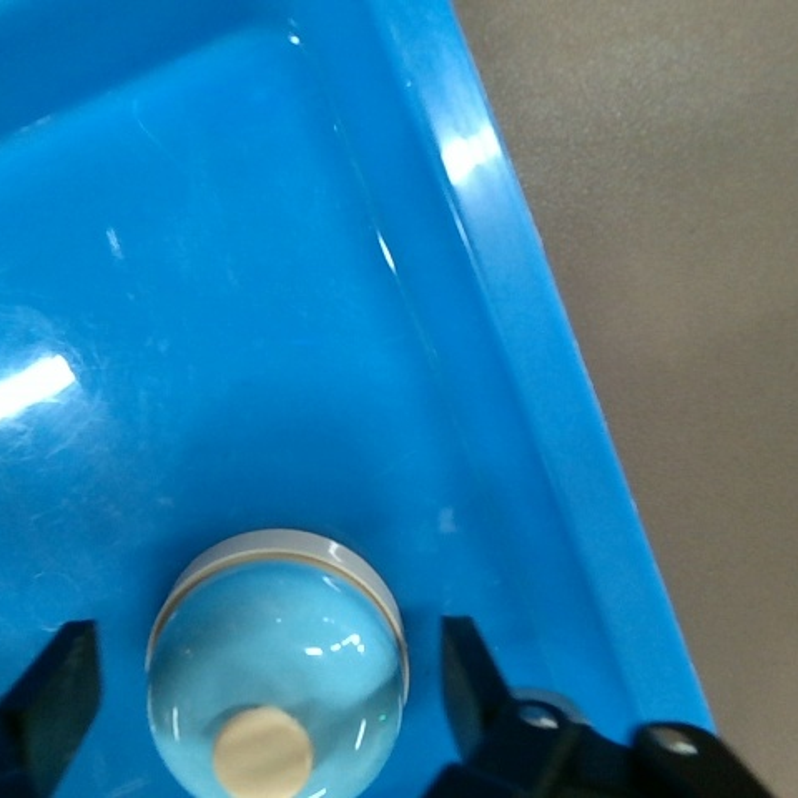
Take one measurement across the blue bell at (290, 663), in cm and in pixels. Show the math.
Physical size ~ 5.8 cm
Edge pixels: (145, 663), (408, 663)
Size in the image = 408 - 145 = 263 px
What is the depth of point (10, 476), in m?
0.162
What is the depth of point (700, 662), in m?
0.168
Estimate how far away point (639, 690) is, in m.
0.135
